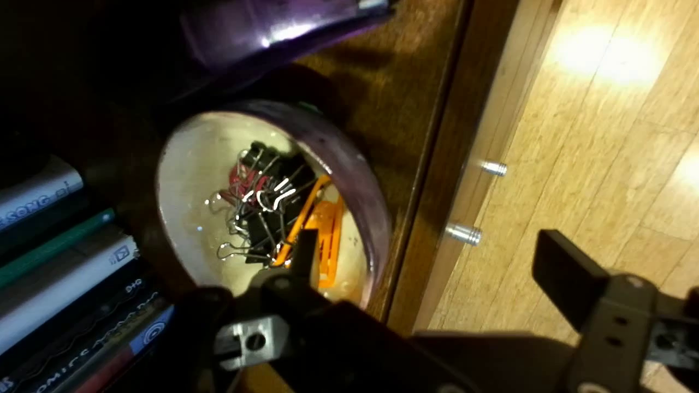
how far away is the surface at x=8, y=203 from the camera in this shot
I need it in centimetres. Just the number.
26.7
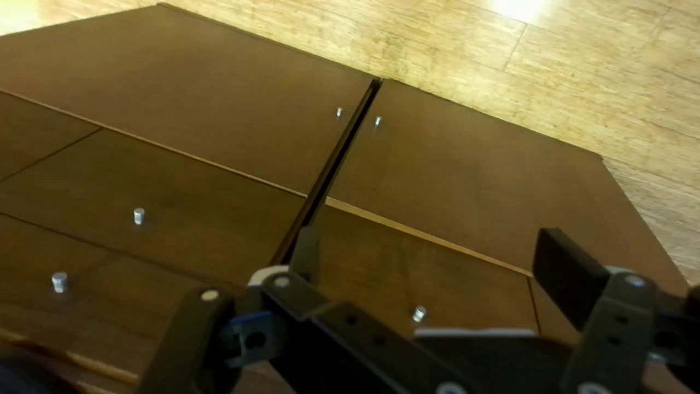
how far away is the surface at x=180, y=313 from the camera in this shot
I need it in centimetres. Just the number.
10.2
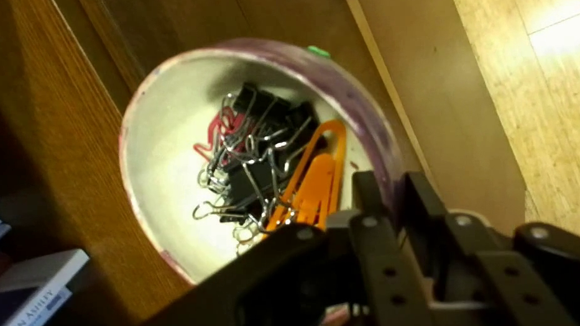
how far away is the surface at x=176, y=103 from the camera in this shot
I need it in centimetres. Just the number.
18.3
